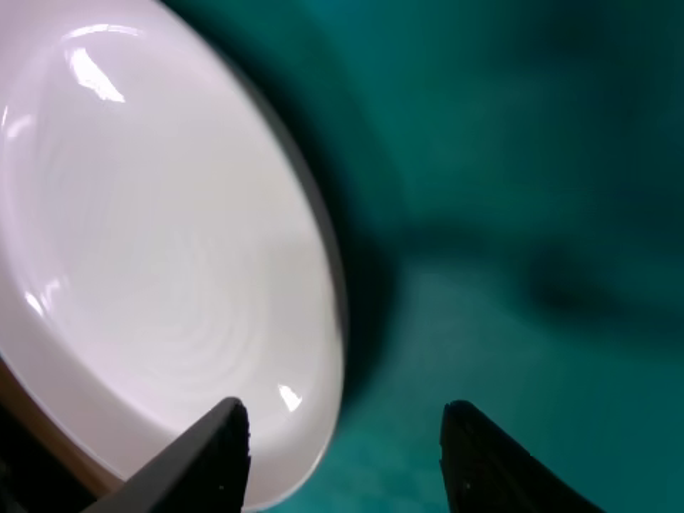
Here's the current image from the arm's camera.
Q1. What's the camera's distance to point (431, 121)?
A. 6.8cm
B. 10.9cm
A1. B.

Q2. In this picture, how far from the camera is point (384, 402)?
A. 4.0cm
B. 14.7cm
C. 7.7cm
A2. B.

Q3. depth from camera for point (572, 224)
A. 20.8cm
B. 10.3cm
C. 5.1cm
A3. B.

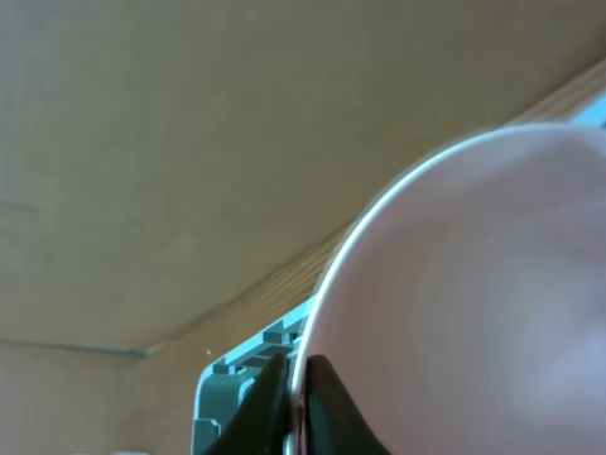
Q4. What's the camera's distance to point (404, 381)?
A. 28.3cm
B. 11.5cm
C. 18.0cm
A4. B.

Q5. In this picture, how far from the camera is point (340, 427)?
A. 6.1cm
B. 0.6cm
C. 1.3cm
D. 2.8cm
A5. A.

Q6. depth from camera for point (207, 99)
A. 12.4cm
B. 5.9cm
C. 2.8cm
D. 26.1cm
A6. D.

